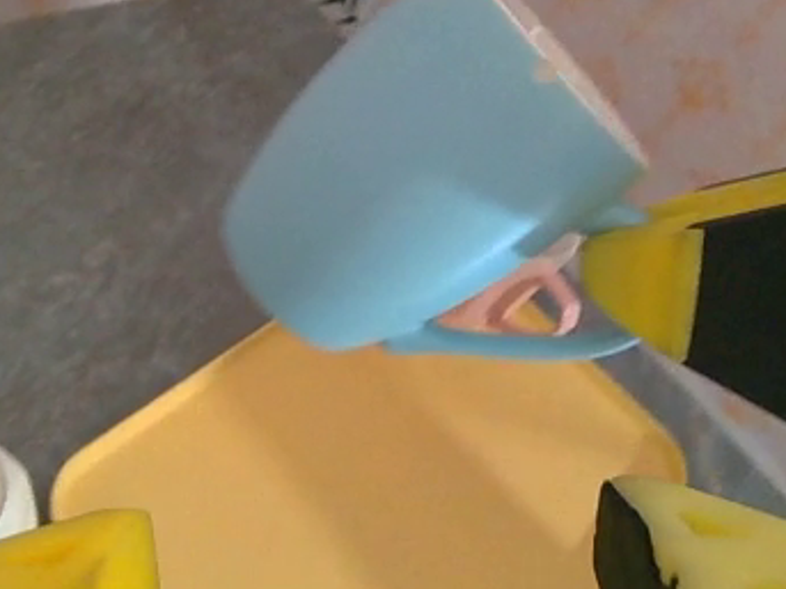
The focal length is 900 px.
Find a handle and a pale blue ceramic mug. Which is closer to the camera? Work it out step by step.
Handle: at (431, 340), depth ≈ 26.0 cm
Pale blue ceramic mug: at (452, 143), depth ≈ 21.8 cm
Comparison: 21.8 < 26.0
Closer to the camera: pale blue ceramic mug
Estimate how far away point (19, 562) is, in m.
0.073
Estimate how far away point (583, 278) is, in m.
0.245
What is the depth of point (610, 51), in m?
0.774
